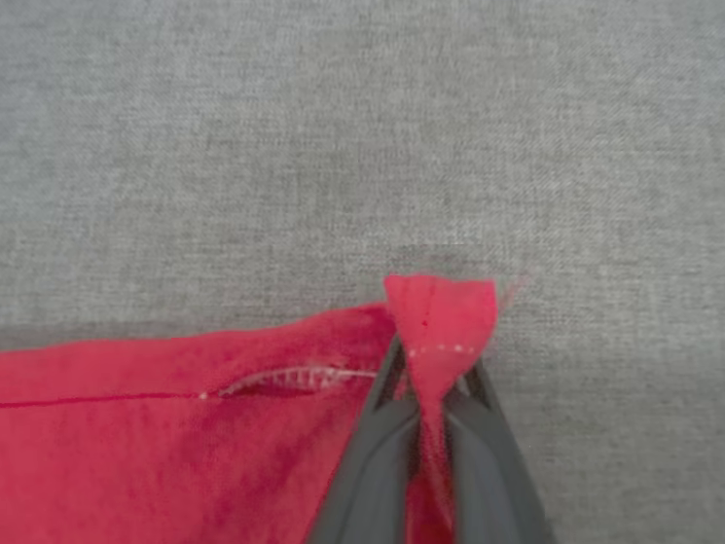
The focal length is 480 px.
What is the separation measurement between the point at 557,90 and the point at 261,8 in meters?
0.098

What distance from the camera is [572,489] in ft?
0.370

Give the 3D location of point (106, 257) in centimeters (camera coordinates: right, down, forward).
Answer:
(-6.7, -0.4, 13.6)

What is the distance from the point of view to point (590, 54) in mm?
142

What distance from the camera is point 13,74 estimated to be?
156 mm

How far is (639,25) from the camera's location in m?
0.144

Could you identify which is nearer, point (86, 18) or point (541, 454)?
point (541, 454)

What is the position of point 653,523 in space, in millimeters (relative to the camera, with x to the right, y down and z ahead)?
(70, 61, 110)

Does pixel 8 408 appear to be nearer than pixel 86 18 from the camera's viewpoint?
Yes

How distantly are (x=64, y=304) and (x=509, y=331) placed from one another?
115mm

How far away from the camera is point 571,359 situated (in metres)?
0.119

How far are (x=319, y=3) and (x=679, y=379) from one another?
0.505ft

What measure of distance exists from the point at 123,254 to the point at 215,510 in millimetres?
70

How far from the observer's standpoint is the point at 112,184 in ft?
0.464

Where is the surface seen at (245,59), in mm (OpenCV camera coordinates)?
(-36, -65, 150)

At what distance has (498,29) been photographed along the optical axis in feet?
0.481

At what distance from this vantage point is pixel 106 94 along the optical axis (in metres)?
0.150

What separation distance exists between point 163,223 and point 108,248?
0.61 inches

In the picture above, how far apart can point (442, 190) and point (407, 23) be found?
2.33 inches

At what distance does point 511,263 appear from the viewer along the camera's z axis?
126mm
